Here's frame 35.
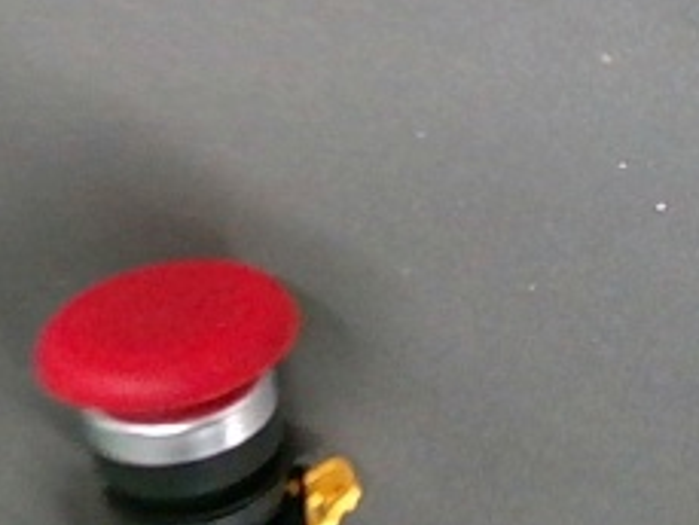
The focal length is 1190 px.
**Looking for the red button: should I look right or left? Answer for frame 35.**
left

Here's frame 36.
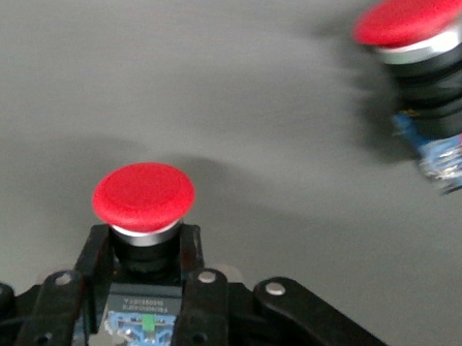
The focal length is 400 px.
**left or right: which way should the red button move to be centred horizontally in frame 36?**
right

